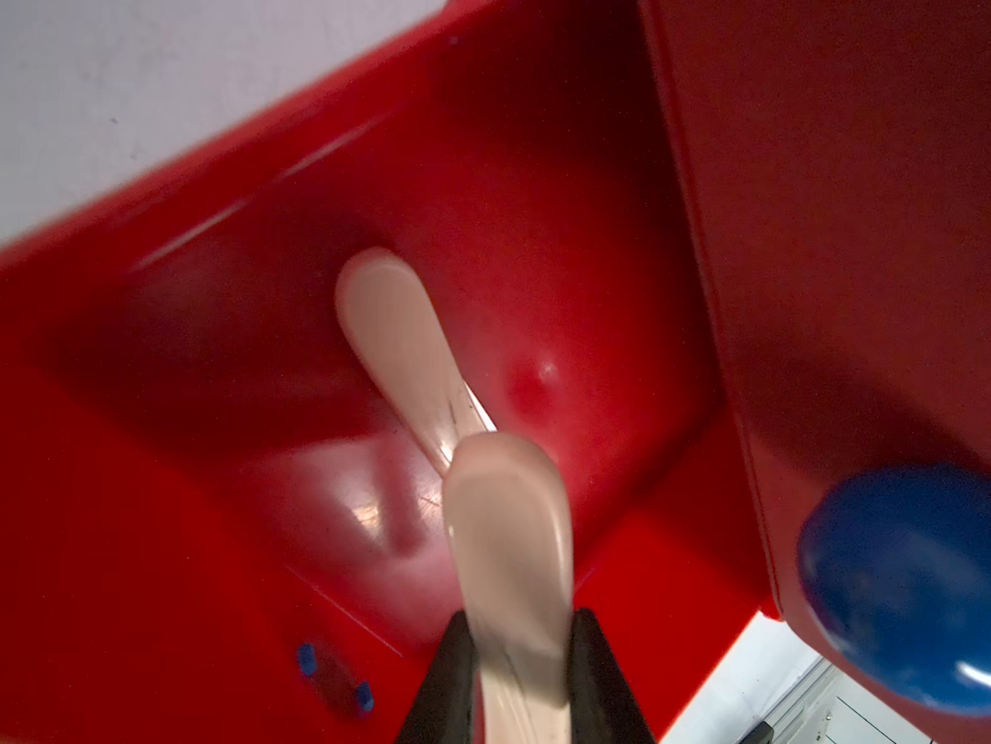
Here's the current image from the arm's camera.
What is the slim peach-pink plastic fruit knife seen at (x=506, y=563)'s position relative to the fingertips, in the tool frame? Report lengths in metres. Answer in JSON. Count left and up and forward as positive.
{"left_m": 0.000, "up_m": 0.025, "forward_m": -0.006}
How should the jaws travel relative to themselves to get to the blue ball knob seen at (x=941, y=590)? Report lengths in metres. Answer in JSON. Count left and up and forward as positive.
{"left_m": -0.057, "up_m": 0.040, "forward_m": -0.024}
